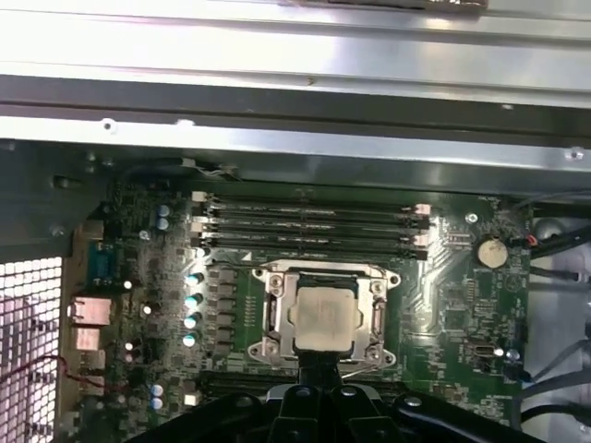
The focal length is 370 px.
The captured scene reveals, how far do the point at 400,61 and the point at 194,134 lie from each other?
0.229 metres

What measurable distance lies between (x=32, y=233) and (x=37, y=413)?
109 millimetres

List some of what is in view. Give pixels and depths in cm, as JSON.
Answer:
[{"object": "silvery cpu cover", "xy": [376, 318], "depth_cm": 25.0}, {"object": "green motherboard", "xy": [452, 305], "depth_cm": 25.6}, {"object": "pale silver cpu", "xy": [323, 318], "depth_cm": 24.8}]

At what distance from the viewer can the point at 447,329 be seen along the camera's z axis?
0.256 metres

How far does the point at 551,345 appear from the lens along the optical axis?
0.269 metres

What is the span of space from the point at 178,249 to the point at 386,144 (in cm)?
18.8

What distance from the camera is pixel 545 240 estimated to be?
264 millimetres

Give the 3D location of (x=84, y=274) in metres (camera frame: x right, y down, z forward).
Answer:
(-0.139, 0.033, 0.242)

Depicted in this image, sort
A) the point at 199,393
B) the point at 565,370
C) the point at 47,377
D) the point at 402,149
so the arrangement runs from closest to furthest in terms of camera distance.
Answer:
1. the point at 402,149
2. the point at 47,377
3. the point at 199,393
4. the point at 565,370

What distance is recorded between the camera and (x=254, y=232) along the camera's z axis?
0.255 metres

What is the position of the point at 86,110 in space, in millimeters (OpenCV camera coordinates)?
(-61, -34, 108)

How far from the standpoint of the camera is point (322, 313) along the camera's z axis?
247mm

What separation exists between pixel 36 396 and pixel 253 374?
0.128 m

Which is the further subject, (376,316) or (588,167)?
(376,316)

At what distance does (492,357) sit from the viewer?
10.07 inches

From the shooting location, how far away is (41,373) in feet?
0.678

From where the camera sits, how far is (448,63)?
28.0cm

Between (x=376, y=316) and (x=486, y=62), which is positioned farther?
(x=486, y=62)
